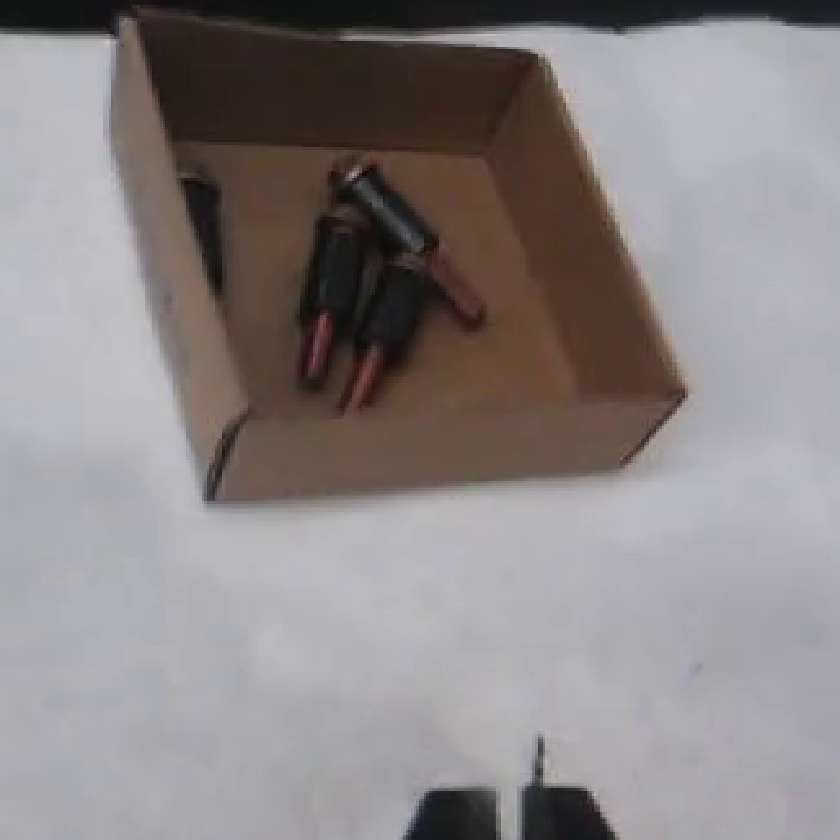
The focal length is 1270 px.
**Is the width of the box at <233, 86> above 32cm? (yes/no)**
no

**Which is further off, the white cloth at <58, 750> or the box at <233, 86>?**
box

